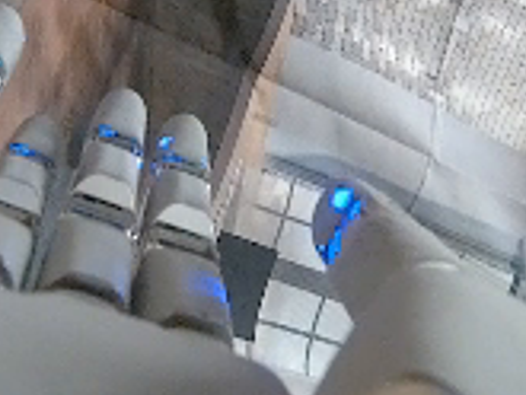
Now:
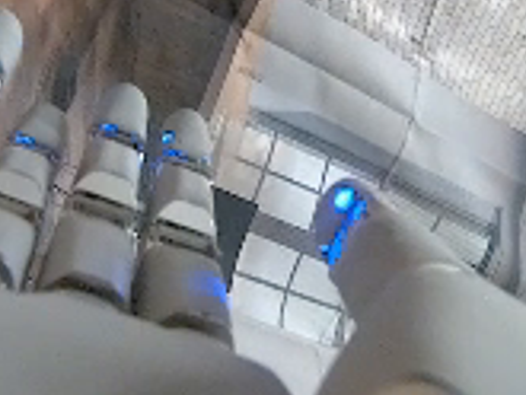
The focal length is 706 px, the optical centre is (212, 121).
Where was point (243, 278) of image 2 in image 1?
[267, 326]
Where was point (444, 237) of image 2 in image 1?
[468, 272]
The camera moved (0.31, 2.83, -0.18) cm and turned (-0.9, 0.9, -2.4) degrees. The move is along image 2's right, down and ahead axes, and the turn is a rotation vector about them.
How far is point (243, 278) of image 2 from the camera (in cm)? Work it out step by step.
Same point in image 1: (267, 326)
Lens distortion: small, but non-square pixels can throw off triangulation
Depth ≈ 61.9 cm
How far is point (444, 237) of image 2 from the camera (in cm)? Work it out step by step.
Same point in image 1: (468, 272)
Lens distortion: small, but non-square pixels can throw off triangulation
Depth ≈ 66.4 cm
